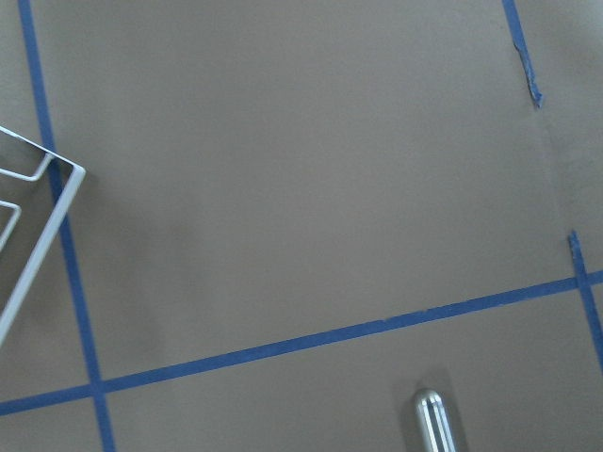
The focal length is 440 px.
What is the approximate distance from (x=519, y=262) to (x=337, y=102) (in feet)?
0.653

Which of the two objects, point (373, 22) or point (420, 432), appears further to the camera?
point (373, 22)

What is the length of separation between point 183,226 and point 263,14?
0.629ft

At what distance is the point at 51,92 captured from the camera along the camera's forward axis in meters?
0.365

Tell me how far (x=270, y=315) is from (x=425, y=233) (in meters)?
0.143

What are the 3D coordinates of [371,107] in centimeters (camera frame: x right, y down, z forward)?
(5.8, -10.1, 36.6)

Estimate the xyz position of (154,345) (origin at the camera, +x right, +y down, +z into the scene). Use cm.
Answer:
(-11.7, 9.3, 35.0)

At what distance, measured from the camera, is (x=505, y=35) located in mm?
372

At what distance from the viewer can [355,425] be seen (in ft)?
1.136

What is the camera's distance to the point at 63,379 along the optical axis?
0.347m

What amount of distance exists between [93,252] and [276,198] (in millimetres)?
155

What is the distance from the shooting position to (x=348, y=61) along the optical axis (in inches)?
14.54

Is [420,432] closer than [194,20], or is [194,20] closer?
[420,432]

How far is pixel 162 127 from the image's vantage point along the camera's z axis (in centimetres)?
36.4

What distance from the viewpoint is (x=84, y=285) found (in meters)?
0.353

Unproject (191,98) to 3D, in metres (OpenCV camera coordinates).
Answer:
(-0.092, -0.109, 0.366)

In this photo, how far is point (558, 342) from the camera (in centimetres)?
35.2

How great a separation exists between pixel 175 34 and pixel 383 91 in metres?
0.182

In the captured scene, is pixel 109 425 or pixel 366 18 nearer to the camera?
pixel 109 425

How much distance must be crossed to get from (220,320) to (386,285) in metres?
0.137

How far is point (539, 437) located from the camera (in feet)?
1.134
